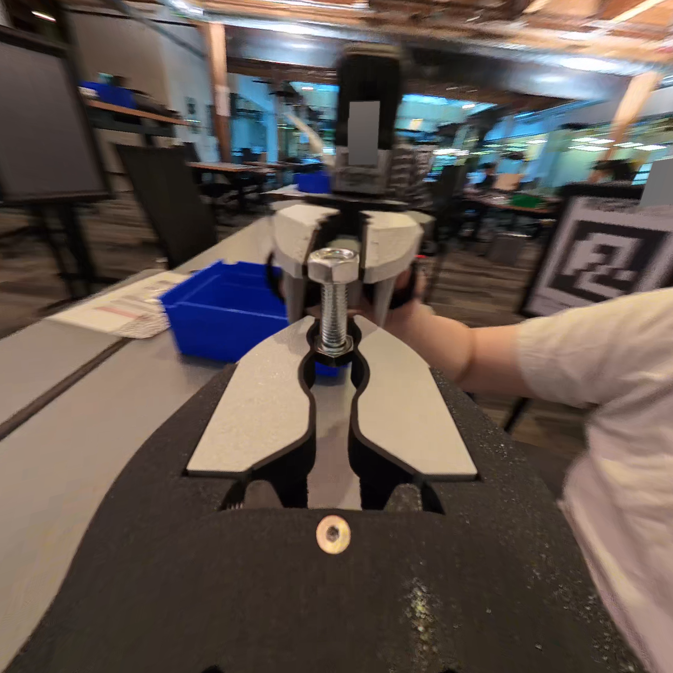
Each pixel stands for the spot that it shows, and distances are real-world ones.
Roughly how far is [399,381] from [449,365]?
350 millimetres

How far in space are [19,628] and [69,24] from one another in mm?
8423

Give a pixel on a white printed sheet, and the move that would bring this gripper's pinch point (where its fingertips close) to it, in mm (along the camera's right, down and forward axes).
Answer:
(120, 305), offset (-437, -55, 428)

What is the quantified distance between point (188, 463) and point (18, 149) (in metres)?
0.93

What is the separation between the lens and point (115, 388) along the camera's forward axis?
0.39m

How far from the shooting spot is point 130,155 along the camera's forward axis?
94.5 cm

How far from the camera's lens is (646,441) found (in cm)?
25.7

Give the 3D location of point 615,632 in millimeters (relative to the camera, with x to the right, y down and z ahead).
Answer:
(42, 45, 43)

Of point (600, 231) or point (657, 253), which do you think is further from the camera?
point (600, 231)

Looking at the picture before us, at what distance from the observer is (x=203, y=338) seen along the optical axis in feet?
1.43

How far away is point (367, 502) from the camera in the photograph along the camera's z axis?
0.29 m

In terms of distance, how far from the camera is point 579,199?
594 millimetres

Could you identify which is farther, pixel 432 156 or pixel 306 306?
pixel 432 156

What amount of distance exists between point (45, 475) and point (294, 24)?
20.501ft

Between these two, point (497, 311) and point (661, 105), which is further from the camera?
point (661, 105)

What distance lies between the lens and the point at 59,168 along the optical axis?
664mm

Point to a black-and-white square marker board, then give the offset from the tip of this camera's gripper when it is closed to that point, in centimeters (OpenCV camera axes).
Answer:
(604, 264), offset (55.0, -14.0, 43.4)

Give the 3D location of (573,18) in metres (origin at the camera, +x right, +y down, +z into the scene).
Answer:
(3.379, -4.540, 4.030)

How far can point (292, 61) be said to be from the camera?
493.3 centimetres
